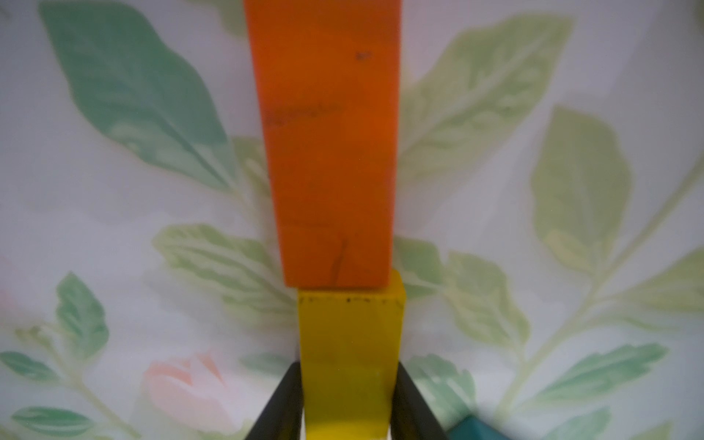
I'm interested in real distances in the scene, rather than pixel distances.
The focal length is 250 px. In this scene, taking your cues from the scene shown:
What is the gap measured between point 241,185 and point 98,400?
0.119 metres

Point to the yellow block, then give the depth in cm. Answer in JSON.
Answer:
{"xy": [351, 343], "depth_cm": 7.3}

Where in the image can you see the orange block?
[327,145]

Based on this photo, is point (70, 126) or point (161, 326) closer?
point (70, 126)

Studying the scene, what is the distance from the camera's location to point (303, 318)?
0.071 m

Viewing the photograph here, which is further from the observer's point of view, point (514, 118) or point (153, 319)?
point (153, 319)

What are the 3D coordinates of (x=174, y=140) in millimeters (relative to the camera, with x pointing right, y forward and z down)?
(-46, 66, -21)

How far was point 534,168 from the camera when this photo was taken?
0.068 meters

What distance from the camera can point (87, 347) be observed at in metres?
0.096

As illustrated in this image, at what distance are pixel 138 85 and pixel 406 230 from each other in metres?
0.078

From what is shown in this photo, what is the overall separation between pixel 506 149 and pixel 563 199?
2.3 cm

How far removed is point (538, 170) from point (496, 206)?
0.045 feet

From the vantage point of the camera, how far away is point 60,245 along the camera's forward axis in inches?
3.12

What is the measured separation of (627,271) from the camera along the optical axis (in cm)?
8.0

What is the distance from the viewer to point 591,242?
76 mm

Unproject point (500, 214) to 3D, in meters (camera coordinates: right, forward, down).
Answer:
(0.045, 0.073, -0.003)

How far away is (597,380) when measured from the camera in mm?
98

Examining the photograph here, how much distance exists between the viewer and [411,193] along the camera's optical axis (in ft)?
0.230
